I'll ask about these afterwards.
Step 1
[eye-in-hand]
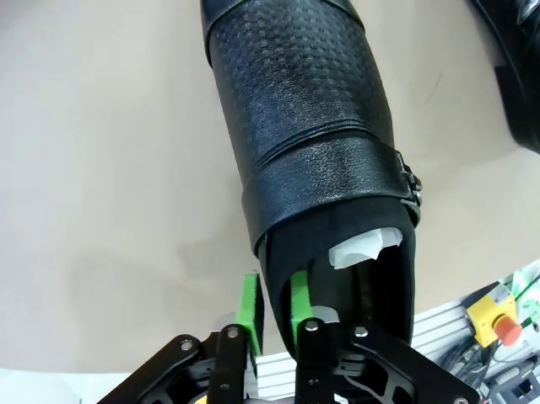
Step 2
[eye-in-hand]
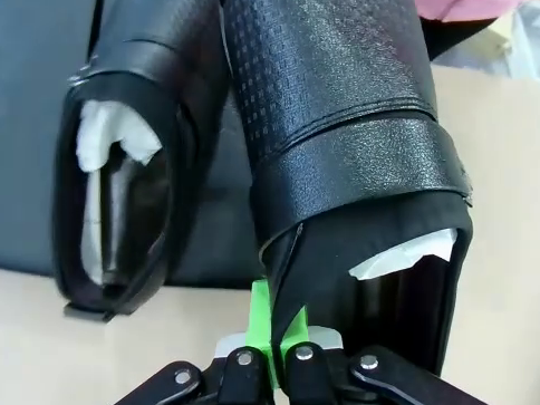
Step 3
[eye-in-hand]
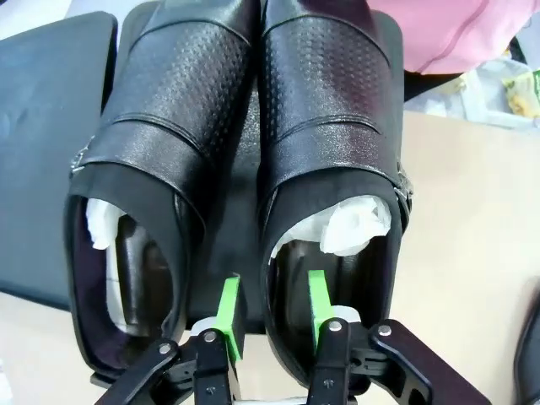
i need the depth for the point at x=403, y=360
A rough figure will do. 8 cm
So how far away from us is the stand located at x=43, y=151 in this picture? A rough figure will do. 20 cm
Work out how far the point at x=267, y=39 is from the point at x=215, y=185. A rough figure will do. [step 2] 16 cm
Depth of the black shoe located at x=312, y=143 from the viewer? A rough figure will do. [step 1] 11 cm
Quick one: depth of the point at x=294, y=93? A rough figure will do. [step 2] 11 cm
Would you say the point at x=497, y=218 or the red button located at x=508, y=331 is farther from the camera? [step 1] The red button located at x=508, y=331
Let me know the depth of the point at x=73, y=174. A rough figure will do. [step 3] 12 cm
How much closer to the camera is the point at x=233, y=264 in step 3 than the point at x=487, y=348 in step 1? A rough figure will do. 19 cm
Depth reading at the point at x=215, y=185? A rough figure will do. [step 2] 27 cm
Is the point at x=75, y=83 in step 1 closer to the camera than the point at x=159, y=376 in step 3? No
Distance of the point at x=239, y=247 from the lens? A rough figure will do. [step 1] 20 cm
